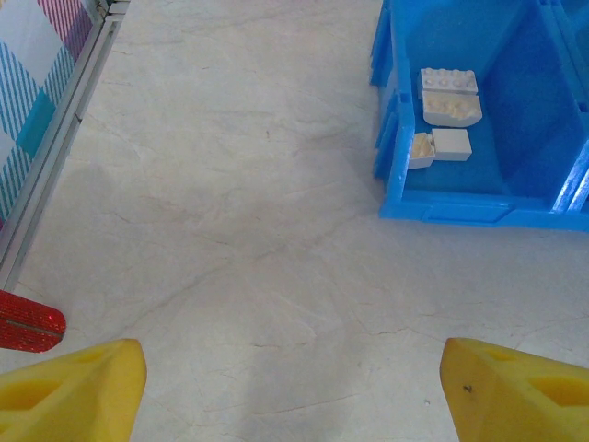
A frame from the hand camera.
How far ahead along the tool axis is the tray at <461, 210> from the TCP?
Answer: 9 inches.
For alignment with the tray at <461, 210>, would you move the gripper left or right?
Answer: Right.
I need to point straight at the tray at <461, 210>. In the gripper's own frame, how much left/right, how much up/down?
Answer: Right by 6 inches, then down by 2 inches.
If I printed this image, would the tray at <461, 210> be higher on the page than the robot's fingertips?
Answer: Yes.
